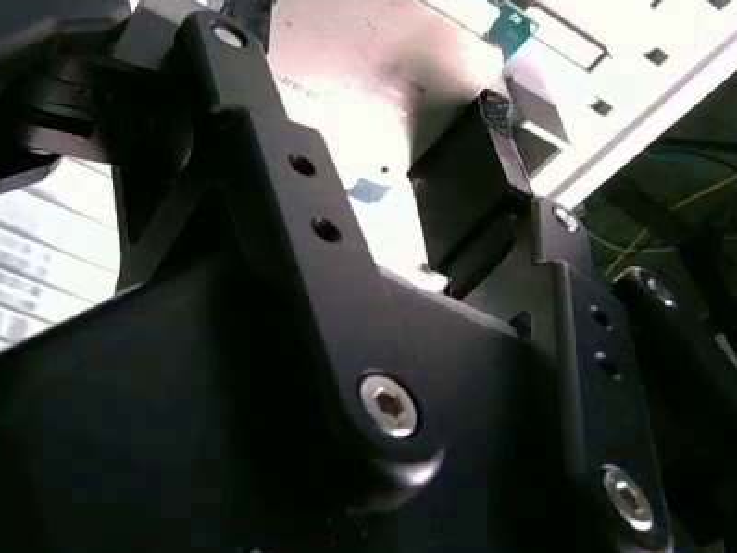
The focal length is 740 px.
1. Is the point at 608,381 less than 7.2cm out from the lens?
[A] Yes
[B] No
[B]
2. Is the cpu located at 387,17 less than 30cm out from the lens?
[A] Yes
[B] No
[A]
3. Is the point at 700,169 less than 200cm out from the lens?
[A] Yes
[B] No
[A]
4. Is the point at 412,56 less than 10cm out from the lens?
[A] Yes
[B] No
[B]
